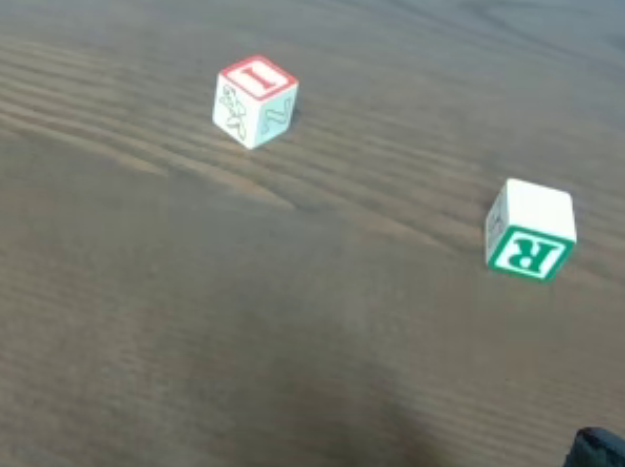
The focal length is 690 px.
Q: Please work out how wide the cube at (257, 89) is. Tell me briefly.
A: Around 4.3 cm across.
